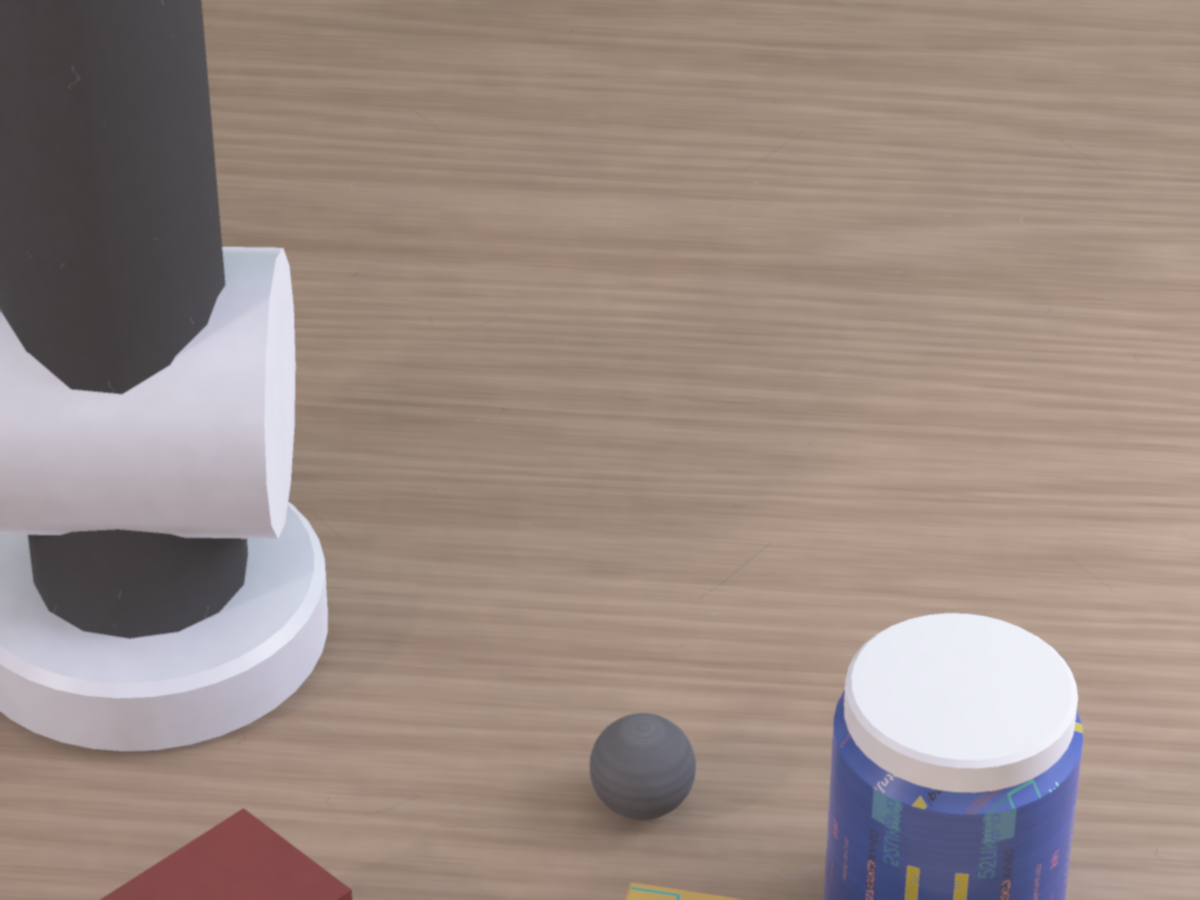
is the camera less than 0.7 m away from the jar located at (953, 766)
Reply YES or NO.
NO
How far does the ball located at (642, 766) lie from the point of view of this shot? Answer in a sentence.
It's about 1.36 m away.
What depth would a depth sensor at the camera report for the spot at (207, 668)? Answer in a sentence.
The camera is 1.40 m from the spot at (207, 668).
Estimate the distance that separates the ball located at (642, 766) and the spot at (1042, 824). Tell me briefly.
Roughly 0.17 m in a straight line.
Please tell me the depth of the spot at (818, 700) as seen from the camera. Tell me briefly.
1.44 m.
